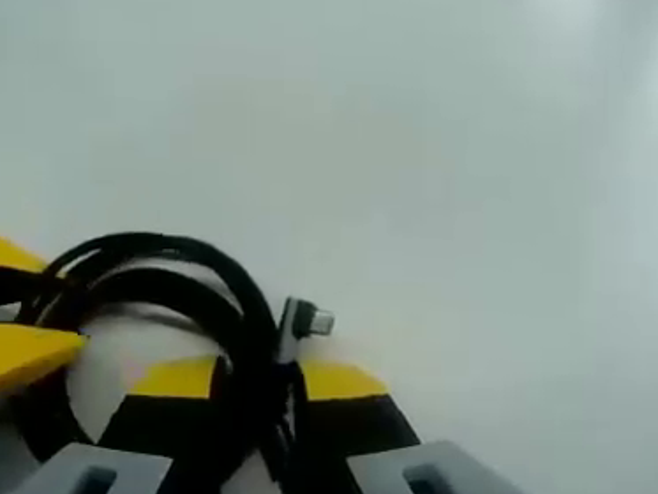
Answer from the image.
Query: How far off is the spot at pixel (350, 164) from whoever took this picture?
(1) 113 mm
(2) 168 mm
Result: 2
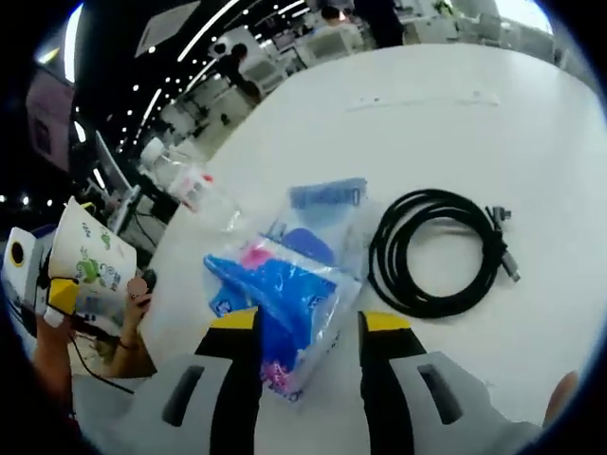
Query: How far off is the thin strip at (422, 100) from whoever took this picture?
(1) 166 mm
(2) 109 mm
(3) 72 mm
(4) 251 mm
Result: 4
